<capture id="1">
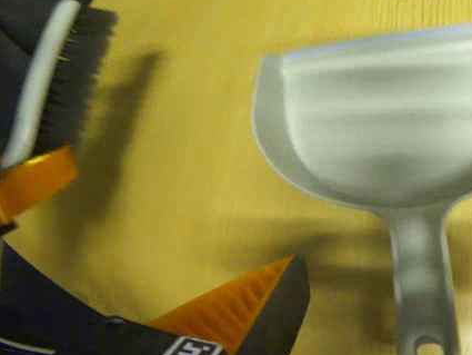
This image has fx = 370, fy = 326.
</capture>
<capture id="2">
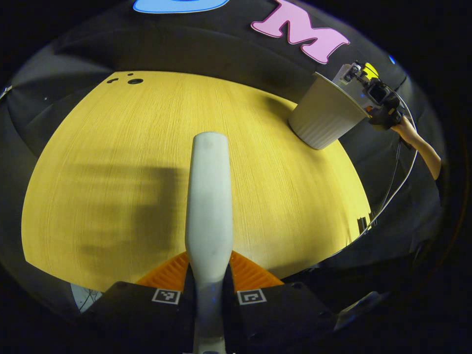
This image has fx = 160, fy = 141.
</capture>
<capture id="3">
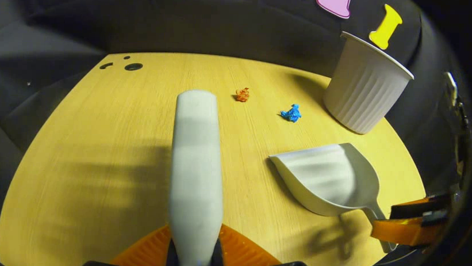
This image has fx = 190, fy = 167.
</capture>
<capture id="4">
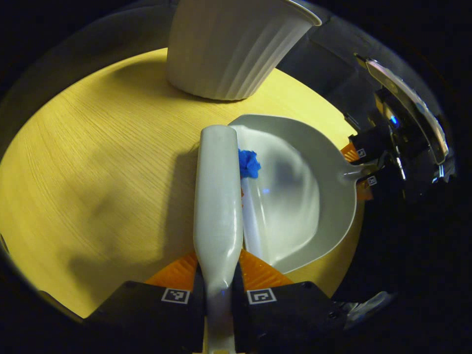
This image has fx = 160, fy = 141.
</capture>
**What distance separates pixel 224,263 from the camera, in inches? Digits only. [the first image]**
10.1

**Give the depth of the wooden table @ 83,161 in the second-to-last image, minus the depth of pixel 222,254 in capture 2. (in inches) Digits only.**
4.0

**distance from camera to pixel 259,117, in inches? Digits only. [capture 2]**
18.3

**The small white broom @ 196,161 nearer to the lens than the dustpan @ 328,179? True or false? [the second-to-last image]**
true

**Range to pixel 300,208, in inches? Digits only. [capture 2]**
13.3

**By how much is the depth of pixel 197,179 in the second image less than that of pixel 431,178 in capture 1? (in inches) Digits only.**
2.8

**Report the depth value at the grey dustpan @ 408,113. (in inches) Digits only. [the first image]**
8.3

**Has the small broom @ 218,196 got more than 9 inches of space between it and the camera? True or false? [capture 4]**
false

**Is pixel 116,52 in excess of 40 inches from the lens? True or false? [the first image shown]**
false

